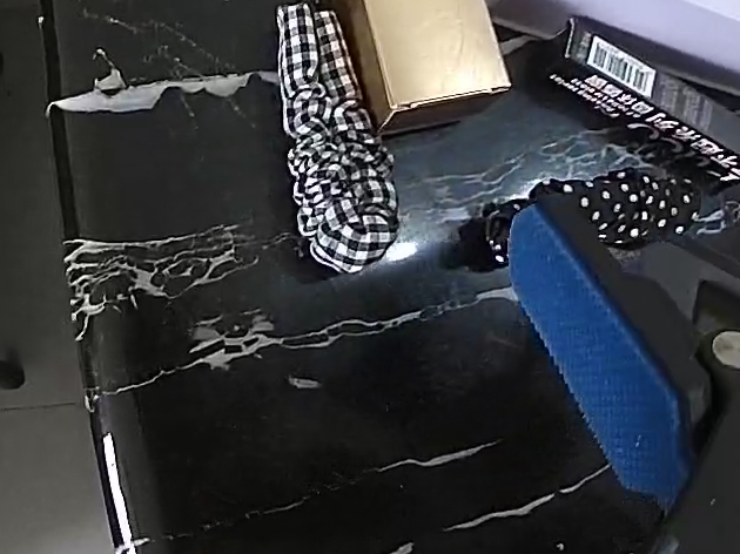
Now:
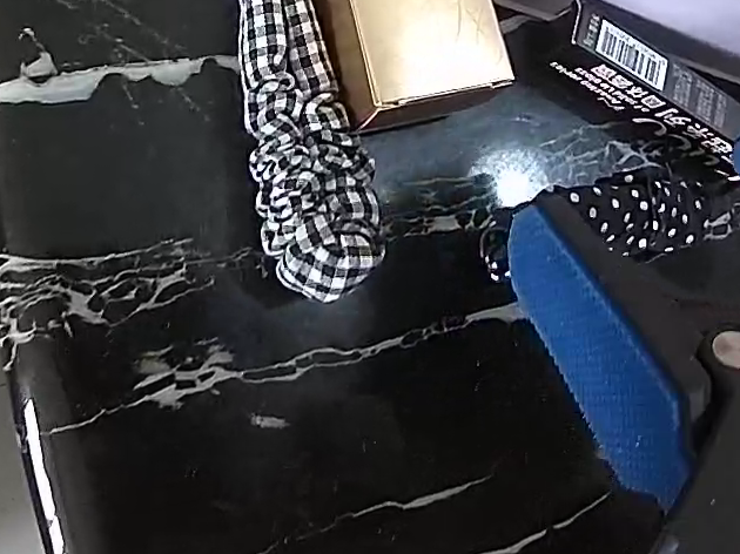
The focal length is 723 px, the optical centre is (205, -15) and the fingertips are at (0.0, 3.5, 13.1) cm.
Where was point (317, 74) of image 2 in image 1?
[344, 84]
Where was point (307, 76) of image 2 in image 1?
[335, 86]
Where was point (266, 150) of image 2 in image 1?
[301, 147]
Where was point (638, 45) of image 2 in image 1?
[627, 57]
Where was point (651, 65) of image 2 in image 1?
[639, 75]
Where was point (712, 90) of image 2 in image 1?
[699, 98]
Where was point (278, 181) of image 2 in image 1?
[312, 172]
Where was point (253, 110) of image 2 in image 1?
[290, 115]
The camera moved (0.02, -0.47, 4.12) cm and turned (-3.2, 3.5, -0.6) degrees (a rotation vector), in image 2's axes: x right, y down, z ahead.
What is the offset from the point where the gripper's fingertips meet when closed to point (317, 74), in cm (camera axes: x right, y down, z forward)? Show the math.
Match in image 1: (344, 84)
Lens distortion: small
Corrected for the turn = (344, 84) rotated by (3.2, -3.5, 0.6) degrees = (297, 44)
Parallax in y = 44 - 74 = -30 px
Pixels from centre = 44 - (-15) = 59 px
Depth = (focal length · move down - pixels from centre · move ahead) / parallax = (723 · (-0.47) - 59 · 4.12) / (-30) = (-339.81 - 243.08) / (-30) = -582.89 / (-30) = 19.4 cm
Right of the camera = (x - centre x) · depth / focal length = (317 - 205) · 19.4 / 723 = 3.0 cm
Down from the camera = (y - centre y) · depth / focal length = (74 - (-15)) · 19.4 / 723 = 2.4 cm
Offset = (right, down, depth) - fingertips = (3.0, 2.4, 19.4) - (0.0, 3.5, 13.1) = (3.0, -1.1, 6.3) cm
Would closing now pinch that exact spot? no
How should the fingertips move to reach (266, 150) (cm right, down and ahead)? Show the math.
Match in image 1: (301, 147)
Lens distortion: small
Corrected for the turn = (301, 147) rotated by (3.2, -3.5, 0.6) degrees = (254, 105)
Parallax in y = 105 - 150 = -45 px
Pixels from centre = 105 - (-15) = 120 px
Depth = (focal length · move down - pixels from centre · move ahead) / parallax = (723 · (-0.47) - 120 · 4.12) / (-45) = (-339.81 - 494.4) / (-45) = -834.21 / (-45) = 18.5 cm
Right of the camera = (x - centre x) · depth / focal length = (266 - 205) · 18.5 / 723 = 1.6 cm
Down from the camera = (y - centre y) · depth / focal length = (150 - (-15)) · 18.5 / 723 = 4.2 cm
Offset = (right, down, depth) - fingertips = (1.6, 4.2, 18.5) - (0.0, 3.5, 13.1) = (1.6, 0.7, 5.4) cm
Would closing now pinch that exact spot? no
